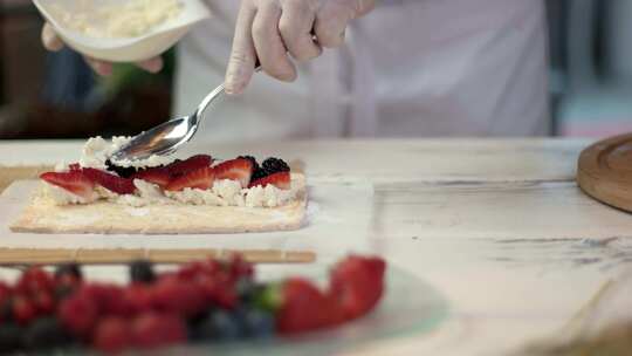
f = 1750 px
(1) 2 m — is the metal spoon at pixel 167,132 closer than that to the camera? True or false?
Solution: True.
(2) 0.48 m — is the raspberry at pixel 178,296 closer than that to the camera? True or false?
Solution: False.
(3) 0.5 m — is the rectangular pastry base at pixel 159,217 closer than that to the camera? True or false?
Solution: False.
